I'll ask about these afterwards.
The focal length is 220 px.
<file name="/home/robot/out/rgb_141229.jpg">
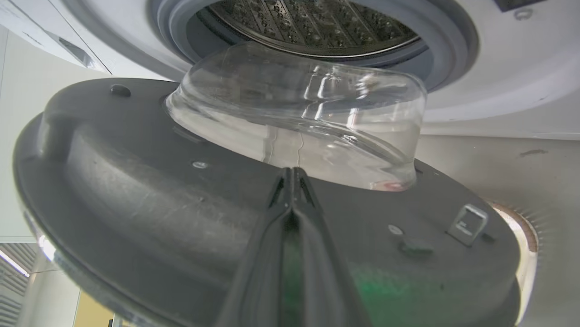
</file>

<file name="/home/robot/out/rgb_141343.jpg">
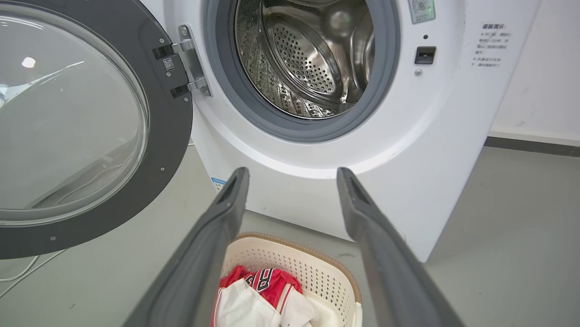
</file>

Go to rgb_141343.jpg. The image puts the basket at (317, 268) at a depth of 46.2 centimeters.
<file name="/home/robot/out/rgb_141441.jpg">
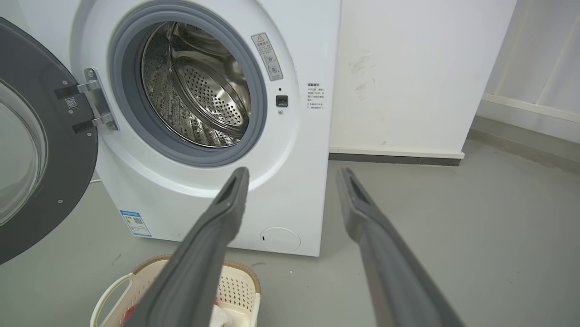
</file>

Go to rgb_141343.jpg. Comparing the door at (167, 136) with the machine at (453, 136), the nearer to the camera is the machine.
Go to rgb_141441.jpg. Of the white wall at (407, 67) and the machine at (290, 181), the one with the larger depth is the white wall.
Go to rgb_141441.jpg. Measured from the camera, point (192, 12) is 37.6 centimeters away.
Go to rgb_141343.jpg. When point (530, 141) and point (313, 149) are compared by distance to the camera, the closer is point (313, 149).
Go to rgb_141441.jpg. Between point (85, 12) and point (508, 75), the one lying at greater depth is point (508, 75).
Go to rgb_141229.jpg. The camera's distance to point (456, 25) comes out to 15.9 centimeters.
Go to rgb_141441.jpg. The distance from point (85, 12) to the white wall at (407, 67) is 98.8 centimeters.
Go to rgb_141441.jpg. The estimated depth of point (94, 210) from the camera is 89.3 centimeters.
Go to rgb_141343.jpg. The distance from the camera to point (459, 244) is 56.8 centimeters.
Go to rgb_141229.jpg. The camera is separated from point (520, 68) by 18.7 centimeters.
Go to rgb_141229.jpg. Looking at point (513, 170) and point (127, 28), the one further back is point (513, 170).
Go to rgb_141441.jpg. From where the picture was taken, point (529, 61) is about 106.9 centimeters away.
